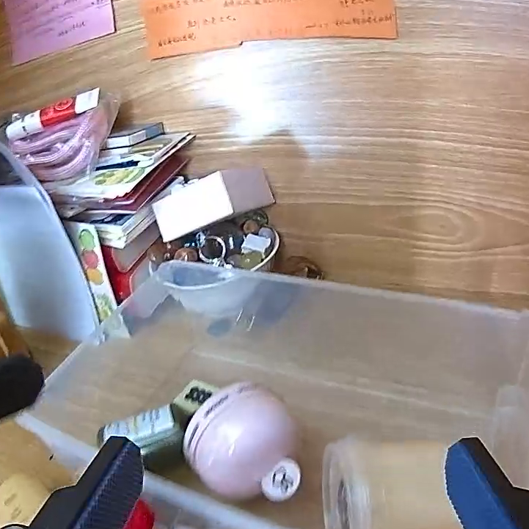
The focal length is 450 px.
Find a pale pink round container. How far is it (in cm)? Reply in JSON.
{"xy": [243, 431], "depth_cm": 21.4}
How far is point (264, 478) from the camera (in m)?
0.218
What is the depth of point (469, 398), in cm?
27.9
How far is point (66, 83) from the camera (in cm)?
36.6
